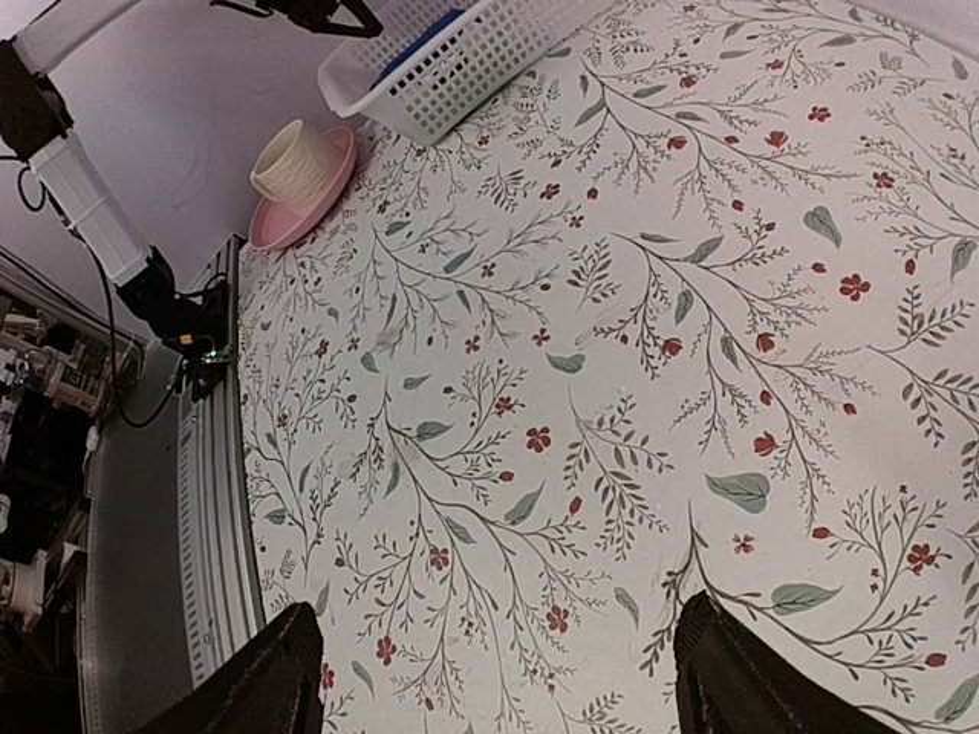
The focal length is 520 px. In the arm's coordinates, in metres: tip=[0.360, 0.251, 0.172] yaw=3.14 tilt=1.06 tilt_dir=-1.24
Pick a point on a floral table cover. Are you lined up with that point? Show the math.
Floral table cover: at (614, 352)
Where the gripper would land, going straight down: (680, 622)
Gap right in the image ≈ -0.016 m
Gap up in the image ≈ 0.154 m
Image right, in the arm's axes = (cos(yaw), sin(yaw)) = (cos(3.14), sin(3.14)) = (-1.000, 0.002)
Image up, in the arm's axes = (-sin(yaw), cos(yaw)) = (-0.002, -1.000)
Move = gap right * image right + gap up * image up = -0.016 * (-1.000, 0.002) + 0.154 * (-0.002, -1.000) = (0.016, -0.154) m
Target = tip + move = (0.360, 0.251) + (0.016, -0.154) = (0.376, 0.097) m
Length of the move = sqrt(0.016^2 + (-0.154)^2) = 0.155 m
Lined up (within 0.02 m)? 0.155 >= 0.02, so no
